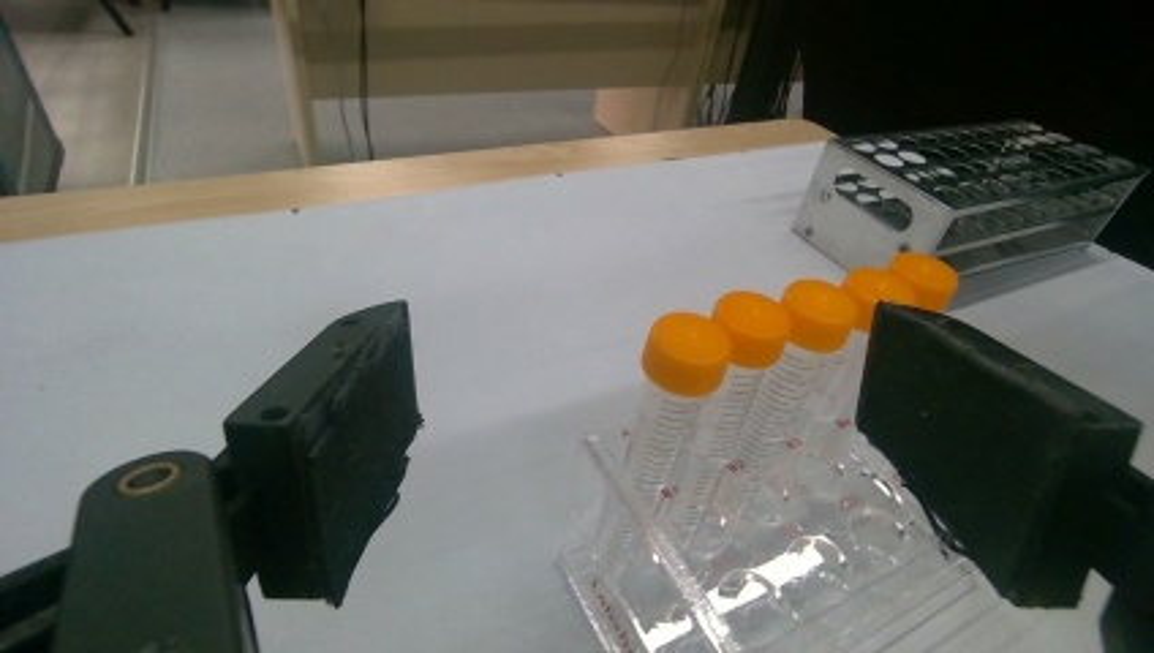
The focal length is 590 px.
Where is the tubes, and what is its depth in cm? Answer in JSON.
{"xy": [763, 327], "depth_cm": 15.3}
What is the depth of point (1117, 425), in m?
0.06
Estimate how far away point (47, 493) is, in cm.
21.9
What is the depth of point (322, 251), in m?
0.36
